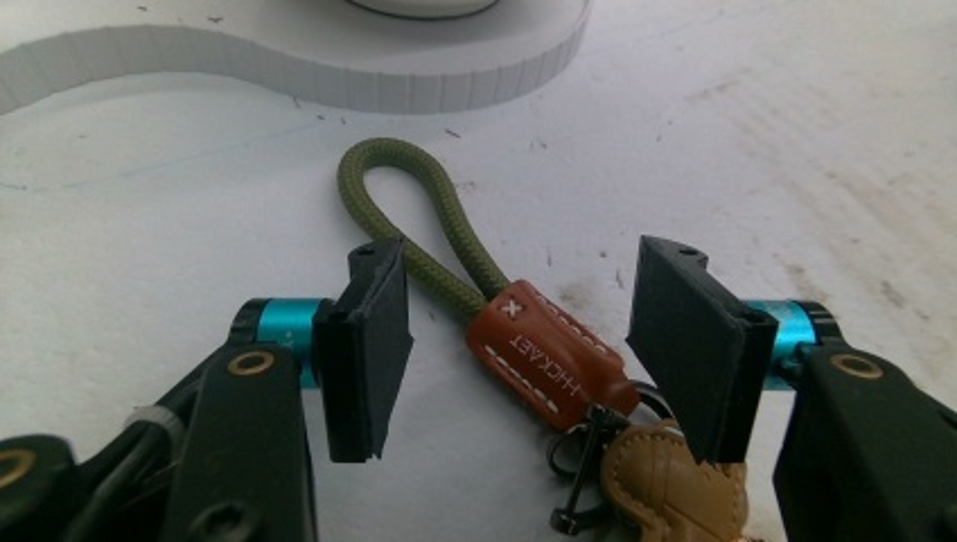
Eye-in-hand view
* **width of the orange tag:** 0.9 in
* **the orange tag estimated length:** 1.3 in
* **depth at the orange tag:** 4.3 in
